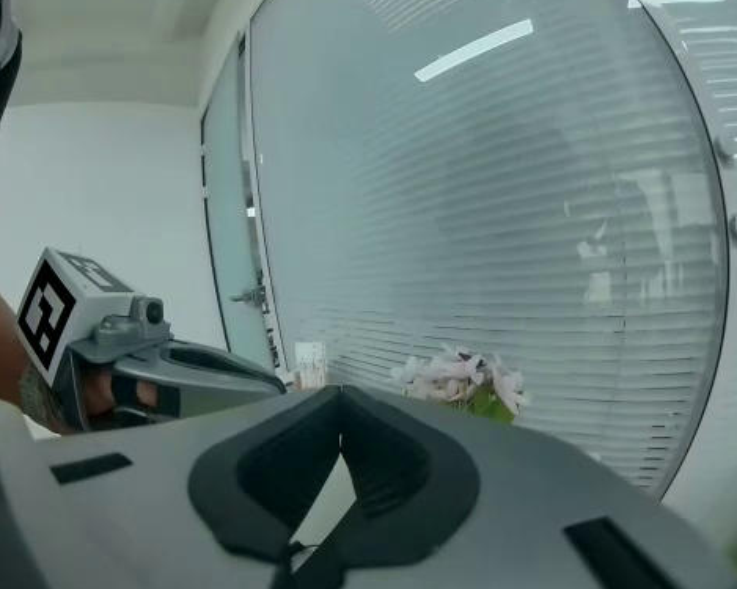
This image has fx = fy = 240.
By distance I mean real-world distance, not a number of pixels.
How much distance lies between the spot at pixel (x=208, y=274) and the spot at pixel (x=487, y=208), point to point? A rough figure will do. Reply in plain English.
Around 173 centimetres, point to point.
How much distance lies between the spot at pixel (x=335, y=44) and the spot at pixel (x=396, y=80), point to point? A rough figure will do. Reply in plain English.
Around 27 centimetres, point to point.
How much distance lies between the spot at pixel (x=186, y=80) and the spot at pixel (x=439, y=307), point to point? A rough figure will do. Reply in plain English.
Around 250 centimetres, point to point.
